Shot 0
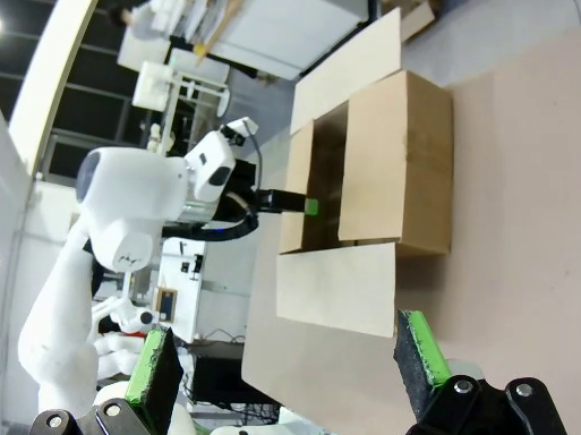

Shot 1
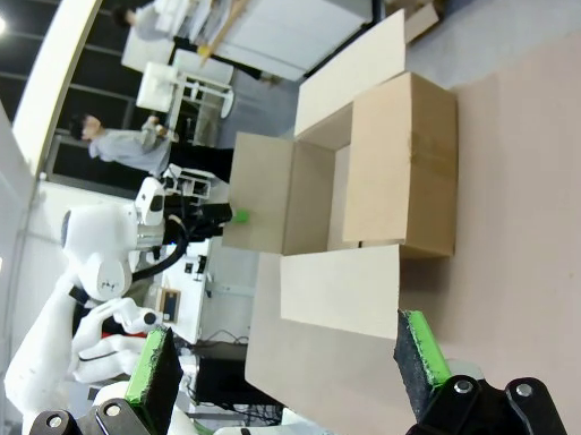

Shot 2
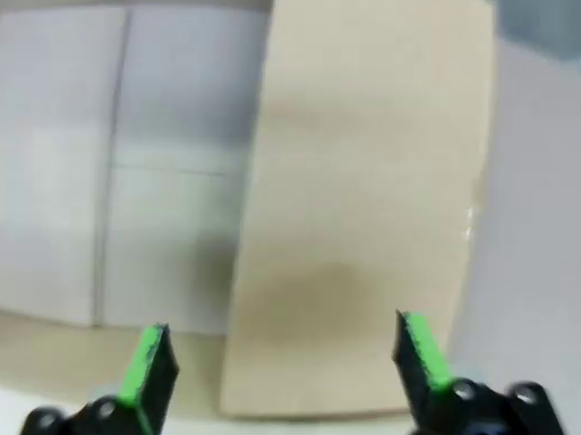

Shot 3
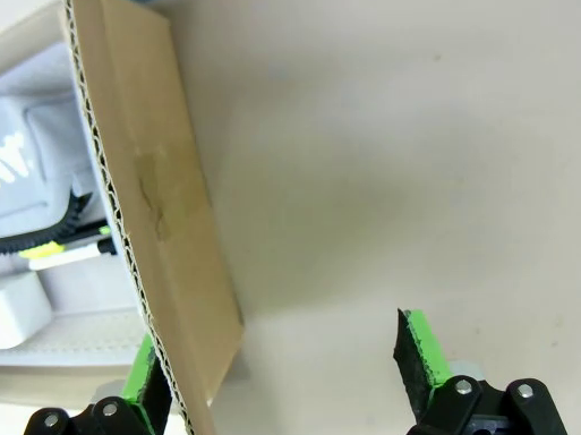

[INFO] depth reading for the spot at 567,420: 0.30m.
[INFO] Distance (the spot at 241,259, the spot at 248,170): 0.07m.
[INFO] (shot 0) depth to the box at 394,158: 0.55m.
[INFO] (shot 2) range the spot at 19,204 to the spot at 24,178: 0.02m.
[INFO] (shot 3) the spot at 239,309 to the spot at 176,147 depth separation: 0.07m.
